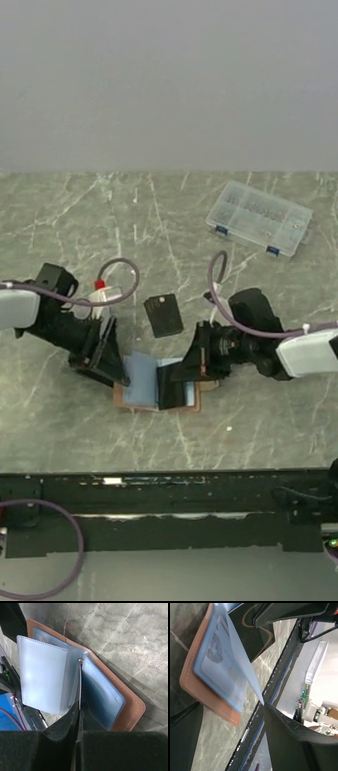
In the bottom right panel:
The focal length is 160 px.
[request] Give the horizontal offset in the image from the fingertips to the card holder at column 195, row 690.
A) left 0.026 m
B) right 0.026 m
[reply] A)
